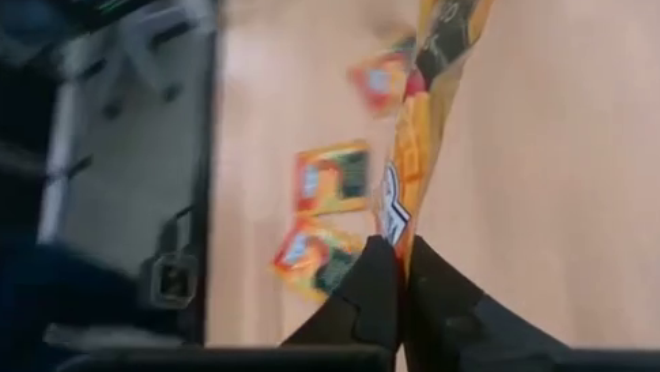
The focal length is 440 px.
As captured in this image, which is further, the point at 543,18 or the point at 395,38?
the point at 395,38

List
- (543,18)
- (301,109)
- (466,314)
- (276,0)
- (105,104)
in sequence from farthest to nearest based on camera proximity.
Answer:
(105,104)
(276,0)
(301,109)
(543,18)
(466,314)

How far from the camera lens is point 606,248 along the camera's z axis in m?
0.293

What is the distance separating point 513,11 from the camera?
1.243ft

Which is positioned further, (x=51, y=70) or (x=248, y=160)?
(x=51, y=70)

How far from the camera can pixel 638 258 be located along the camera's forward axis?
0.927ft

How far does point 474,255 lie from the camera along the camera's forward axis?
335mm

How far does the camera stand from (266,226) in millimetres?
439

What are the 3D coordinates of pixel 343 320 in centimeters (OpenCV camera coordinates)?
(0.2, 2.1, 6.8)

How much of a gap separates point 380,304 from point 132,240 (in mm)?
1886

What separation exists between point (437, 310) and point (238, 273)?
38.9 centimetres

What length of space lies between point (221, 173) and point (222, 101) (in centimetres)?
9.2

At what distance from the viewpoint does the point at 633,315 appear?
0.901 feet

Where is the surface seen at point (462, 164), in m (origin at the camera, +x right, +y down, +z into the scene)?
(0.109, -0.018, 0.361)

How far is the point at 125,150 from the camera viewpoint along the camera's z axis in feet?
6.451

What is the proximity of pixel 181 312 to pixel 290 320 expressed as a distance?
117 mm

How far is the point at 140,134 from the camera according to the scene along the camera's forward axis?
6.399 feet

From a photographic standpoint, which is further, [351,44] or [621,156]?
[351,44]

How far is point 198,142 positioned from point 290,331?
0.253 meters

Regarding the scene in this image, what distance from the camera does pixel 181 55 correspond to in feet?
6.449

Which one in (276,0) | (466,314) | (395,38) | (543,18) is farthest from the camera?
(276,0)

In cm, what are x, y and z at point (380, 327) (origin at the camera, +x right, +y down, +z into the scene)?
(0.8, 2.1, 6.6)

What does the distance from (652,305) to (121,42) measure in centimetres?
240.2
